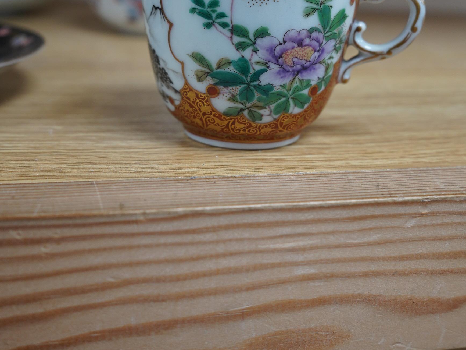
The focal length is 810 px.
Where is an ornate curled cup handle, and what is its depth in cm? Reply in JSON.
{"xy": [394, 43], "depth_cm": 29.6}
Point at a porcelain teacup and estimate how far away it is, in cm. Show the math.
Position in the image: (256, 31)
Edge pixels: (149, 39), (421, 19)
Size in the image = √((421 − 149)² + (39 − 19)²) = 273 px
Physical size ≈ 8.9 cm
Depth = focal length × physical size / size in the image = 810 × 8.9 / 273 = 26.4 cm
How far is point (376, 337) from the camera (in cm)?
25.9
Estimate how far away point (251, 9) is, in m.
0.257
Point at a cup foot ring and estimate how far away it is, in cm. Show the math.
Position in the image: (240, 145)
Edge pixels: (187, 136), (295, 142)
Size in the image = √((295 − 187)² + (142 − 136)²) = 108 px
Physical size ≈ 3.8 cm
Depth = focal length × physical size / size in the image = 810 × 3.8 / 108 = 28.5 cm
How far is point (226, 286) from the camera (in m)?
0.244
